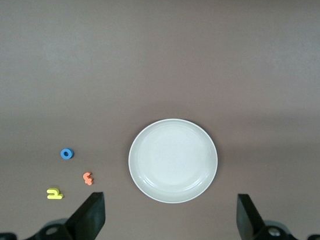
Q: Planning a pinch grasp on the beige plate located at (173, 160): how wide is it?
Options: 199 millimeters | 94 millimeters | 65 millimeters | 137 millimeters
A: 199 millimeters
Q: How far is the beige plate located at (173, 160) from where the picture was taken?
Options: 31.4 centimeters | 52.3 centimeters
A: 52.3 centimeters
